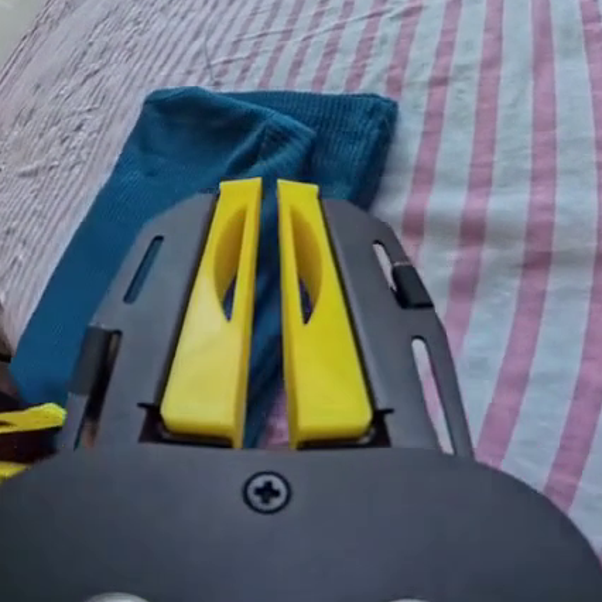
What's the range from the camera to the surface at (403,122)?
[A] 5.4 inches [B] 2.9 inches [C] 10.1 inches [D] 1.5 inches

[C]

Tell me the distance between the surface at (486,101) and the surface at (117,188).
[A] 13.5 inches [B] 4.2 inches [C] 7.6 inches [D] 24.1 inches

[A]

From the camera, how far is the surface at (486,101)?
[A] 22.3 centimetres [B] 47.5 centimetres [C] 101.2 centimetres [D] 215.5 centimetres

[A]

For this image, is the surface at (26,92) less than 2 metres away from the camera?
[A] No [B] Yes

[B]

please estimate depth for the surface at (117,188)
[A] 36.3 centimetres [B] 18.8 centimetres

[A]

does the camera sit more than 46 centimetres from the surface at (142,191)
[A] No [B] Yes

[A]

